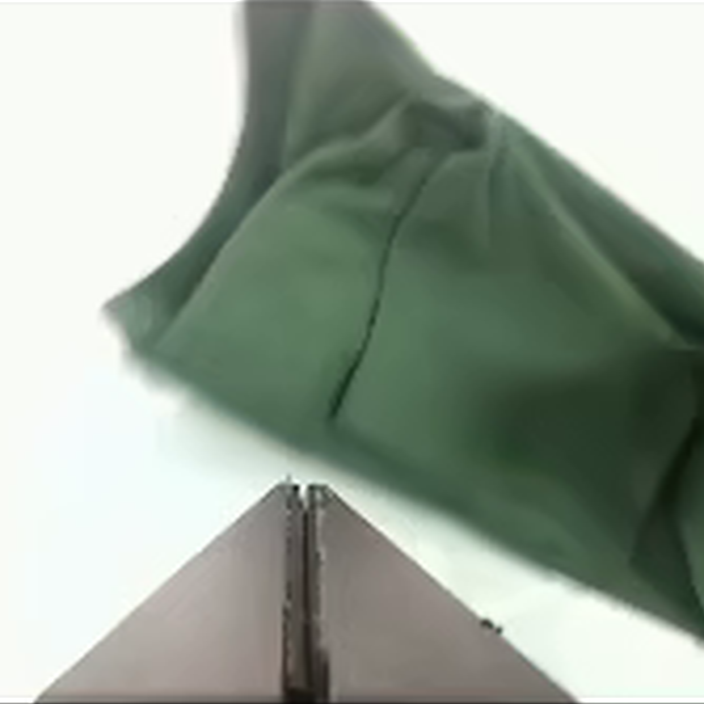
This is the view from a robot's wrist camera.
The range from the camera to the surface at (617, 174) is 50.2 centimetres.
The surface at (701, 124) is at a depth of 53.9 centimetres.
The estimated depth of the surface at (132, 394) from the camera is 36.2 centimetres.
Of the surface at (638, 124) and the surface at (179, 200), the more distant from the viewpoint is the surface at (638, 124).
